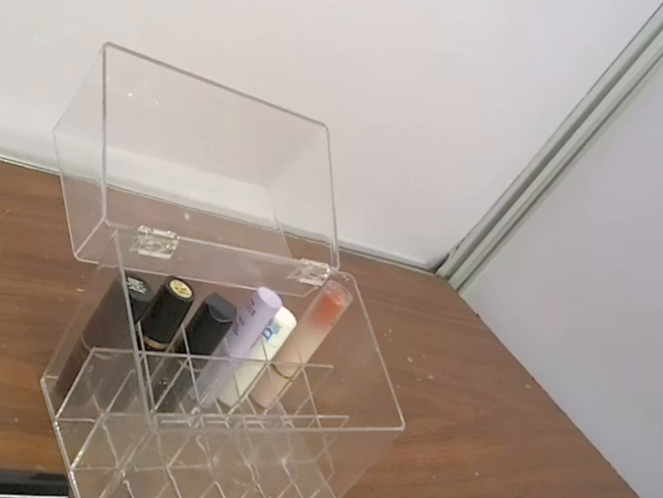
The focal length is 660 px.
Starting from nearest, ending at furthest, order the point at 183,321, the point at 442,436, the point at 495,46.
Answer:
the point at 183,321
the point at 442,436
the point at 495,46

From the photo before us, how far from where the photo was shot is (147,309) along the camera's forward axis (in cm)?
33.8

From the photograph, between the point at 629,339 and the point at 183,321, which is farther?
the point at 629,339

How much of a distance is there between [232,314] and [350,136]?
0.379 meters

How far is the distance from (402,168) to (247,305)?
43.6 centimetres

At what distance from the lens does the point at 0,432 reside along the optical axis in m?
0.302

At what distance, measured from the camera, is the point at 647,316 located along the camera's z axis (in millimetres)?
798

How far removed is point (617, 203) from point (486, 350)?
0.205 metres

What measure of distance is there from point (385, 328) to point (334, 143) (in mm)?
183

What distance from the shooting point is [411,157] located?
2.575 ft

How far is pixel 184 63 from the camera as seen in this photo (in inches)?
22.13

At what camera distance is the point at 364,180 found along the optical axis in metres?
0.770

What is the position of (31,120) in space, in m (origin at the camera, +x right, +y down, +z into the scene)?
(-0.249, -0.099, 0.512)

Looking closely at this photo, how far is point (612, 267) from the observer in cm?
82.6

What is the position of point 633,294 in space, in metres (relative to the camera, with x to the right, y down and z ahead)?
(0.302, 0.044, 0.810)

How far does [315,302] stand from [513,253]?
0.525 metres

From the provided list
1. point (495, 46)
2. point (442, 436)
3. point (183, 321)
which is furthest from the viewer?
point (495, 46)

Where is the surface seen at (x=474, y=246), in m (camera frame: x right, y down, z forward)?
(0.166, -0.002, 0.915)

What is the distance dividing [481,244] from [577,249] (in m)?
0.108

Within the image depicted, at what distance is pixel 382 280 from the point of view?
31.28 inches

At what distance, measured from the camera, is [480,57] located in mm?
742

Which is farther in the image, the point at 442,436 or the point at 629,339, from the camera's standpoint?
the point at 629,339
